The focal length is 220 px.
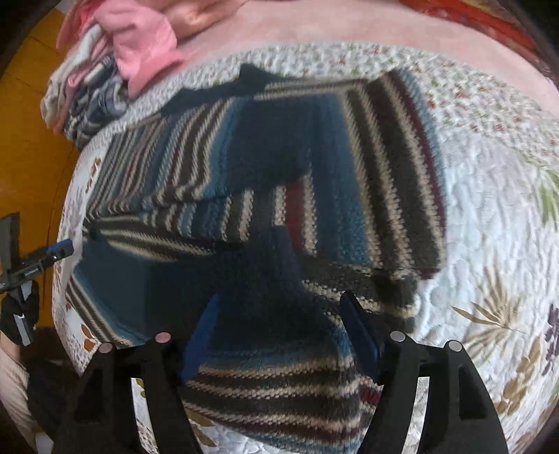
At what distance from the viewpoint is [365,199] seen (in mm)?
138

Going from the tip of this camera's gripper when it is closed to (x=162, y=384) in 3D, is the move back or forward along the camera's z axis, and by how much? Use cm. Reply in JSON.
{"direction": "back", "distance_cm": 7.9}

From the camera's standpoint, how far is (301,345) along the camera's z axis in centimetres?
14.1

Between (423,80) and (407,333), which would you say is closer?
(407,333)

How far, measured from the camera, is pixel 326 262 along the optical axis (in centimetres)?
14.7

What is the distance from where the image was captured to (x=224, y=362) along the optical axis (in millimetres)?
152

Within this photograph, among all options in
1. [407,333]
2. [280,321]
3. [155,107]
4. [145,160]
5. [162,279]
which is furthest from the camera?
[155,107]

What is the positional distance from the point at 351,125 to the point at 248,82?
15.0cm

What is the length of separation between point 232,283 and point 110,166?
0.338m

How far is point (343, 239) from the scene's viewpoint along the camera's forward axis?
0.141 metres

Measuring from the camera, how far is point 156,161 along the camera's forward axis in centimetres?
21.8

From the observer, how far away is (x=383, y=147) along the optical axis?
0.132 meters

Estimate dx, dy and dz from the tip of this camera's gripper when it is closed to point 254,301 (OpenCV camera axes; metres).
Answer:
(-0.020, 0.013, 0.030)

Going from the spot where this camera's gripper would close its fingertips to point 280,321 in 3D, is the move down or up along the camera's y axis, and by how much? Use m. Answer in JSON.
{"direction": "down", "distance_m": 0.026}

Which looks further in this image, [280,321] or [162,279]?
[162,279]

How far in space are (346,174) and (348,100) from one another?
80mm

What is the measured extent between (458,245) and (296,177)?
0.143 m

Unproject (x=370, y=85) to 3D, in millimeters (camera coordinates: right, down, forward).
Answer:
(82, -138, 144)

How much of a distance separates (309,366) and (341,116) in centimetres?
20.1

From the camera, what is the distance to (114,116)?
13.70 inches

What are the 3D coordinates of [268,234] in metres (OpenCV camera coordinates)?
(-0.009, -0.003, 0.163)

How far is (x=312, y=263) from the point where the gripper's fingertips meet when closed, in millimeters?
38

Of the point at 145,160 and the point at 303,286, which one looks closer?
the point at 303,286

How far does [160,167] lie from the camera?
0.211 metres

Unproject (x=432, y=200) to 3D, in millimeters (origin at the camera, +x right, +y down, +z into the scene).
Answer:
(99, -24, 112)

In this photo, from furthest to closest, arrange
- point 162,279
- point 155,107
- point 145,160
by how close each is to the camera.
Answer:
point 155,107 > point 145,160 > point 162,279

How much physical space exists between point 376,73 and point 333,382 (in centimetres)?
31.1
